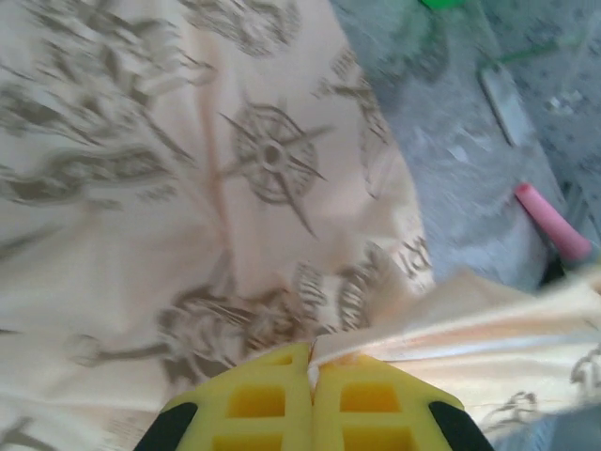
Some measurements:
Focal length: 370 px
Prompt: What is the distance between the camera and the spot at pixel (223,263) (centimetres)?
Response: ~21.9 cm.

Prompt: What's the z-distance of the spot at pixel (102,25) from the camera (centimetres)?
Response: ~19.8 cm.

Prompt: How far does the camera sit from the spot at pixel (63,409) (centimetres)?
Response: ~16.3 cm.

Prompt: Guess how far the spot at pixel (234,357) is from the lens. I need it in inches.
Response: ~8.3 in.

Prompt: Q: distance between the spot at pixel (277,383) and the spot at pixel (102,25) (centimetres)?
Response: ~21.5 cm.

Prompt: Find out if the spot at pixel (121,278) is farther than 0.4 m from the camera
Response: No.

